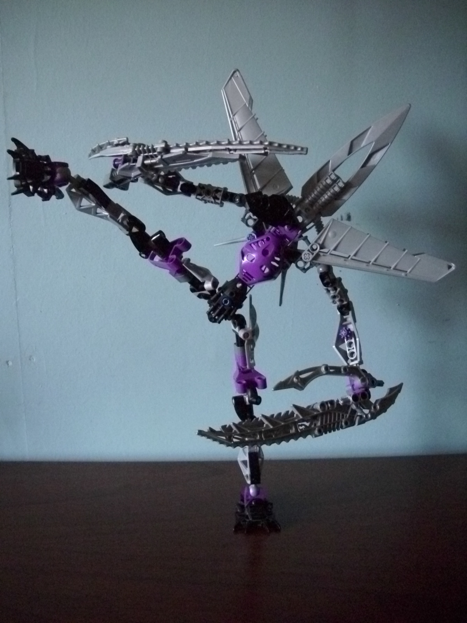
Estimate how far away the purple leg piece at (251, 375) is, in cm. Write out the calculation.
Edge pixels: (234, 344), (241, 394)
Actual size ≈ 3.7 cm
Size in pixels = sqrt((241 - 234)^2 + (394 - 344)^2) = 50 px
Focal length ≈ 560 px
Distance = focal length * actual size / size in pixels = 560 * 3.7 / 50 = 41.4 cm
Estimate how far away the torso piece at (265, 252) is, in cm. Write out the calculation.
Edge pixels: (279, 226), (248, 285)
Actual size ≈ 4.7 cm
Size in pixels = sqrt((279 - 248)^2 + (285 - 226)^2) = 67 px
Distance = focal length * actual size / size in pixels = 560 * 4.7 / 67 = 39.3 cm
